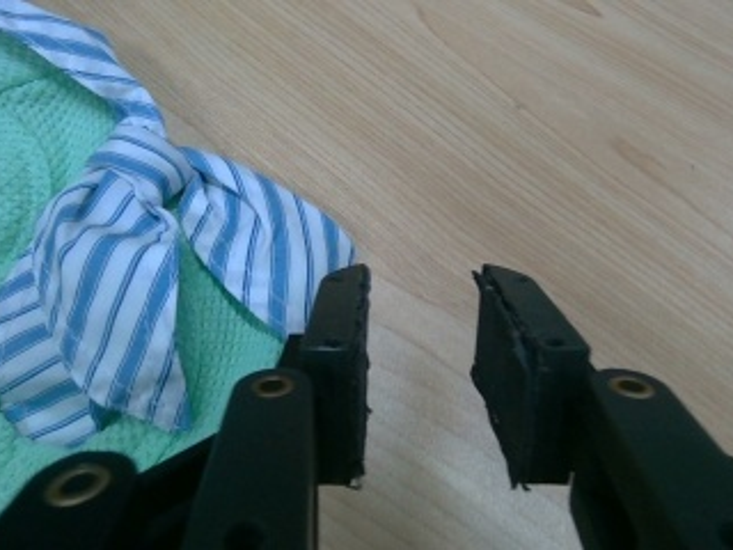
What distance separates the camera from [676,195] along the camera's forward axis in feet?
0.553

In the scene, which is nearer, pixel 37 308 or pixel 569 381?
pixel 569 381

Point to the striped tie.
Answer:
(124,264)

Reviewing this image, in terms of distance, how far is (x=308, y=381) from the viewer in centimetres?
7.1

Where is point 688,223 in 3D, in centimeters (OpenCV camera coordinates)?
(10.9, -1.7, 16.5)

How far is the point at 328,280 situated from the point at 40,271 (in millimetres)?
82

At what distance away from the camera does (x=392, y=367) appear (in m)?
0.142

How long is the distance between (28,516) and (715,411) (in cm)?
16.4

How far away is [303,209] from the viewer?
0.145 meters

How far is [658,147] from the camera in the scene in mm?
176

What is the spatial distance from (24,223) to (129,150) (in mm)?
38

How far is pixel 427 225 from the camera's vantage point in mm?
160

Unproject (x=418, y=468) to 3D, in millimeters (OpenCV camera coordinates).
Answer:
(14, 52, 132)

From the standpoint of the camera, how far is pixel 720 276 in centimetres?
15.8

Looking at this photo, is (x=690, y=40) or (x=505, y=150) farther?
(x=690, y=40)

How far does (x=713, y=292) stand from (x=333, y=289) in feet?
0.438

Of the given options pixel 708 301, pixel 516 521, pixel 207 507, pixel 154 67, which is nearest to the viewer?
pixel 207 507

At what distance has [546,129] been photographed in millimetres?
177
